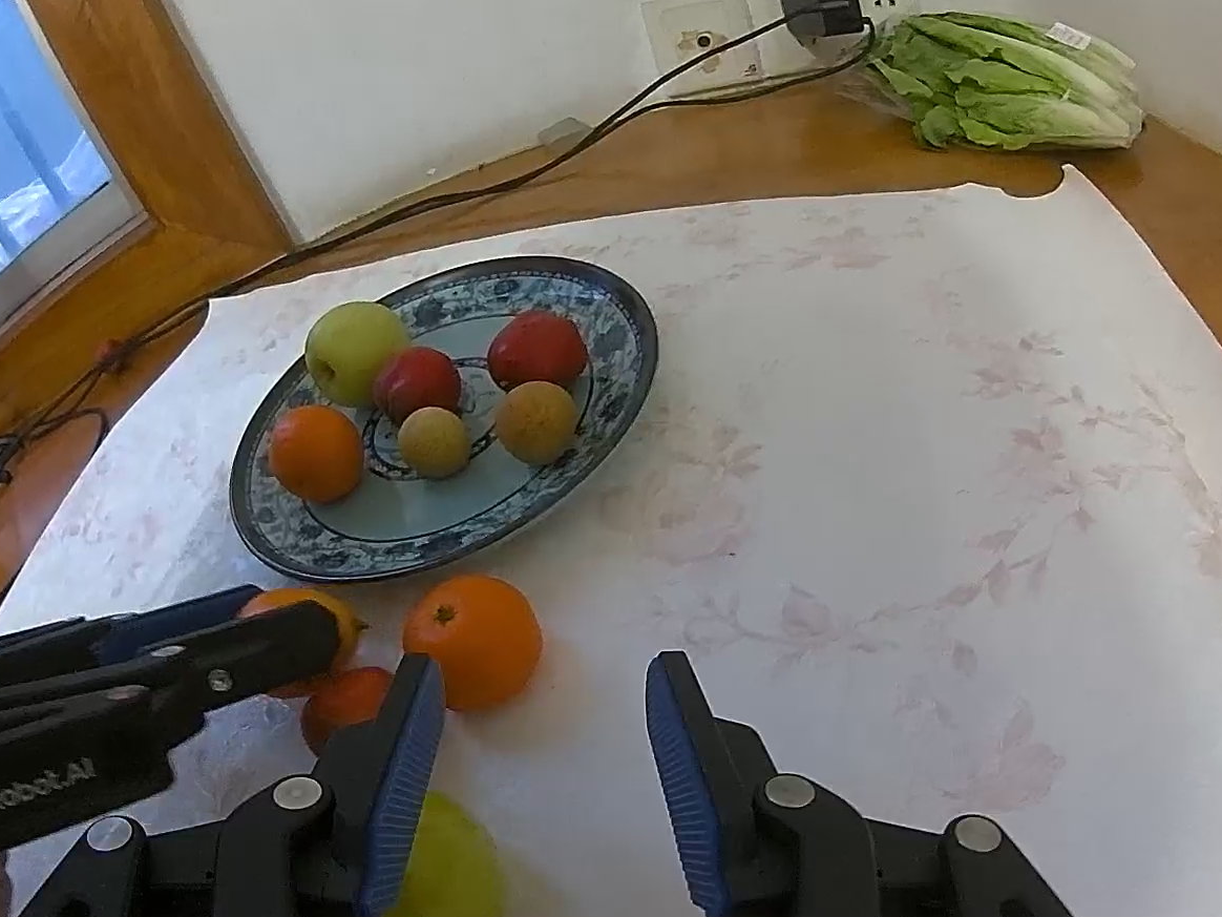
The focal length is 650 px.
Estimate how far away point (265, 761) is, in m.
0.175
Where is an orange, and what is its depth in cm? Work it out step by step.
Pixel: (473, 625)
Opposite edges: (437, 586), (518, 692)
Size in pixels = √((518 − 437)² + (692 − 586)²) = 133 px
True size ≈ 3.3 cm
Distance = focal length × true size / size in pixels = 650 × 3.3 / 133 = 16.1 cm
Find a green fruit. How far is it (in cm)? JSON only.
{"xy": [450, 904], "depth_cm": 10.8}
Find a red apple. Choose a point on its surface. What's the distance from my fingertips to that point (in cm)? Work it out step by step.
Where the fingertips would meet: at (554, 683), depth ≈ 12.9 cm
Red apple: at (416, 378), depth ≈ 22.4 cm
Ahead = object depth − fingertip depth = 22.4 − 12.9 = 9.5 cm
Right of the fingertips ≈ -4.8 cm
Down from the fingertips ≈ -8.1 cm
Total distance = √(ahead² + right² + down²) = √(9.5² + (-4.8)² + (-8.1)²) = 13.4 cm
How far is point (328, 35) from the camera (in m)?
0.371
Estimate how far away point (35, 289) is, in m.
0.507
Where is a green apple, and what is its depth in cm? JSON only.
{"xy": [357, 336], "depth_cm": 24.0}
